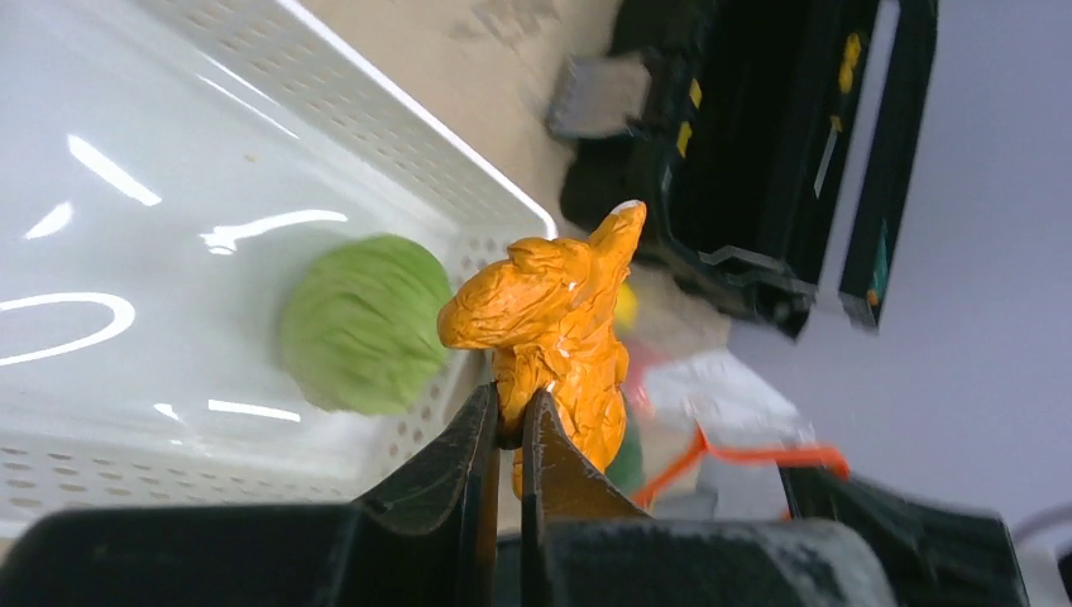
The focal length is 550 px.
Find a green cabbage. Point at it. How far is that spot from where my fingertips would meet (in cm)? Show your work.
Where the fingertips would meet: pixel (516, 396), depth ≈ 14.8 cm
Green cabbage: pixel (360, 323), depth ≈ 24.9 cm
Forward = object depth - fingertip depth = 24.9 - 14.8 = 10.1 cm
Right of the fingertips ≈ -7.6 cm
Down from the fingertips ≈ -1.7 cm
Straight-line distance = √(forward² + right² + down²) = √(10.1² + (-7.6)² + (-1.7)²) = 12.8 cm
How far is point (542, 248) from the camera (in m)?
0.135
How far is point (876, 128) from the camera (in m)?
0.561
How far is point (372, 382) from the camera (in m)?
0.255
